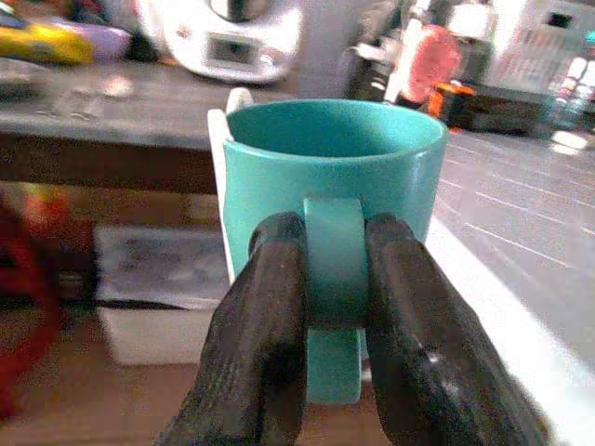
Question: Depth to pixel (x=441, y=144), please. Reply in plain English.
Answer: The distance between the camera and pixel (x=441, y=144) comes out to 11.5 cm.

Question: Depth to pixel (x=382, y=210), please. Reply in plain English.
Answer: The distance between the camera and pixel (x=382, y=210) comes out to 10.4 cm.

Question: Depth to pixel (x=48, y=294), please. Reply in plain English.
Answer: The distance between the camera and pixel (x=48, y=294) comes out to 98.6 cm.

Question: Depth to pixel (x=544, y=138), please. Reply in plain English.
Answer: The distance between the camera and pixel (x=544, y=138) comes out to 83.5 cm.

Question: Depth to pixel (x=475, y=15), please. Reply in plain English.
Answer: The distance between the camera and pixel (x=475, y=15) comes out to 86.4 cm.

